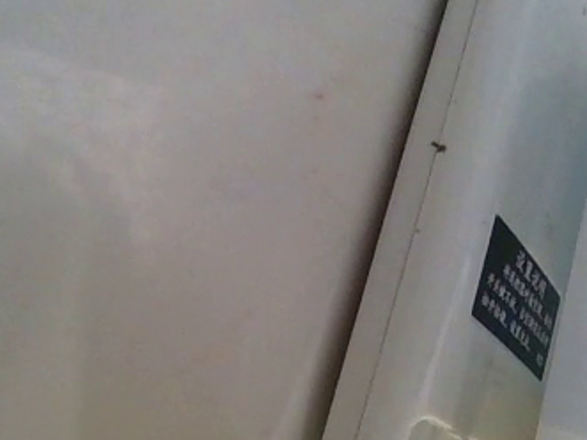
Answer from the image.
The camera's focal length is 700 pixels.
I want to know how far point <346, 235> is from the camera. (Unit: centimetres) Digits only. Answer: 11.2
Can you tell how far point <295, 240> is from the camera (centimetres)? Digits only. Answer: 10.2
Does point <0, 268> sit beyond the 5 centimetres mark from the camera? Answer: Yes.
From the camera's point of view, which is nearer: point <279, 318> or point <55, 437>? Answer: point <55, 437>
